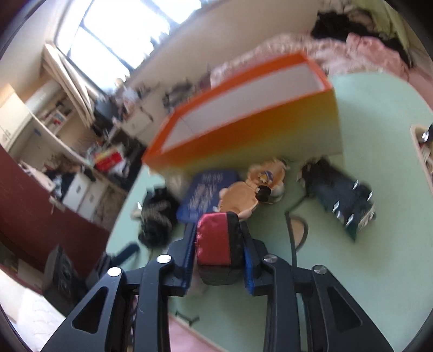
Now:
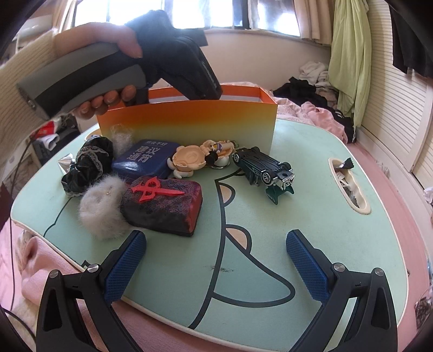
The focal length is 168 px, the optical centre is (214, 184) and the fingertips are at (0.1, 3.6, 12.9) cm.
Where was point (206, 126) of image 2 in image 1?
[256, 144]
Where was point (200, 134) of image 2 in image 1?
[253, 153]
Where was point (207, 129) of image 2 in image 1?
[258, 147]
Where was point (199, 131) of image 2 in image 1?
[251, 151]
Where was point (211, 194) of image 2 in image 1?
[281, 237]
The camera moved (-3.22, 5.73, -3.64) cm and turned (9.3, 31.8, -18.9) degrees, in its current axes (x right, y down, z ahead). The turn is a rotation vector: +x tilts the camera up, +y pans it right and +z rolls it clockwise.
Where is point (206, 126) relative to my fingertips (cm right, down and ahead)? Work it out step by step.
Match in image 1: (256, 144)
Lens distortion: small
Without the rotation = (256, 144) rotated by (-9.3, -31.8, 18.9) degrees = (168, 172)
Shift in y = 172 - 126 = 46 px
Pixels from centre = 172 - 184 = -12 px
Depth = (focal length * move down - pixels from centre * move ahead) / shift = (168 * 5.73 - (-12) * (-3.64)) / 46 = (962.64 - 43.68) / 46 = 918.96 / 46 = 20.0 cm
Right of the camera ≈ -1.1 cm
Down from the camera ≈ -7.2 cm
From the fingertips = (right, down, depth) - fingertips = (-1.1, -7.2, 20.0) - (0.1, 3.6, 12.9) = (-1.2, -10.8, 7.1) cm
Would closing now pinch that exact spot? no
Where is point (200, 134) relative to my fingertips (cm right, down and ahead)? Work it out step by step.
Match in image 1: (253, 153)
Lens distortion: small
Without the rotation = (253, 153) rotated by (-9.3, -31.8, 18.9) degrees = (162, 179)
Shift in y = 179 - 134 = 45 px
Pixels from centre = 179 - 184 = -5 px
Depth = (focal length * move down - pixels from centre * move ahead) / shift = (168 * 5.73 - (-5) * (-3.64)) / 45 = (962.64 - 18.2) / 45 = 944.44 / 45 = 21.0 cm
Right of the camera ≈ -1.8 cm
Down from the camera ≈ -6.4 cm
From the fingertips = (right, down, depth) - fingertips = (-1.8, -6.4, 21.0) - (0.1, 3.6, 12.9) = (-1.9, -10.0, 8.1) cm
Would closing now pinch that exact spot? no
